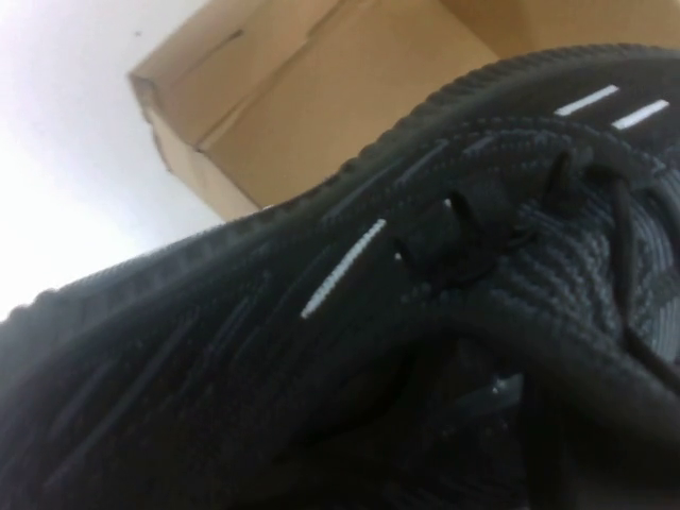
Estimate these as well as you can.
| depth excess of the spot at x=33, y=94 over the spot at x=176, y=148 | 9.5 centimetres |
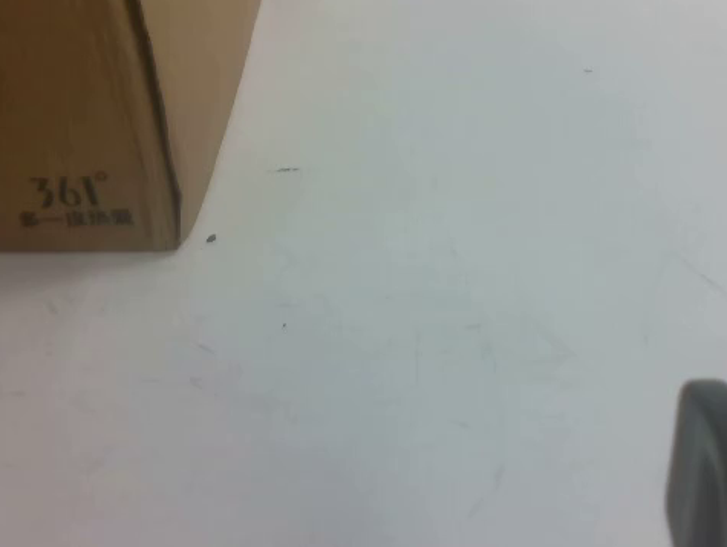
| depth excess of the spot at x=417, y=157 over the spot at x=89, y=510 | 10.6 centimetres |
